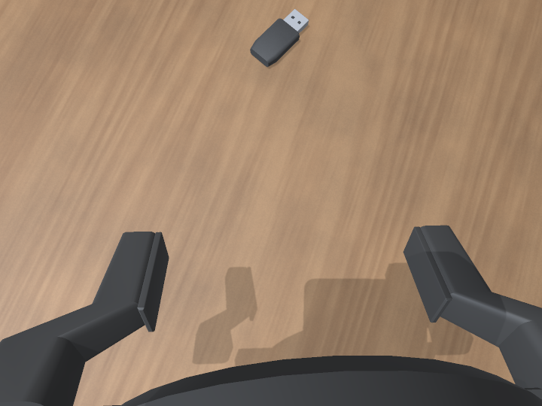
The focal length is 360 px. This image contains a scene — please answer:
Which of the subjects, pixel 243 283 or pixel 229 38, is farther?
pixel 229 38

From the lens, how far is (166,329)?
0.633ft

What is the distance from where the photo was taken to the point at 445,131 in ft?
0.729

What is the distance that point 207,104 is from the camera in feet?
0.722

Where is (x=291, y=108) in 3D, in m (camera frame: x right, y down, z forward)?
(0.013, -0.058, 0.221)

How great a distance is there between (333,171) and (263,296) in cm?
8.3

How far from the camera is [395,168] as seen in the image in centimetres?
21.6

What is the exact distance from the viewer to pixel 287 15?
0.235 m

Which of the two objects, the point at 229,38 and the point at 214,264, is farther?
the point at 229,38

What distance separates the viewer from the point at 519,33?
23.8 centimetres

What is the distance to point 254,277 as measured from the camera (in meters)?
0.200

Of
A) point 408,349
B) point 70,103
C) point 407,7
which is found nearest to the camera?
point 408,349

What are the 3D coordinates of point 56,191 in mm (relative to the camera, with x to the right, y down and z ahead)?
(-122, -7, 206)

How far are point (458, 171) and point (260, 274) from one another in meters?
0.133

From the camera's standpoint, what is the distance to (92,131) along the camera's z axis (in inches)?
8.42

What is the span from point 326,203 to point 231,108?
8.1cm

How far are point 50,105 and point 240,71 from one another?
4.53 inches
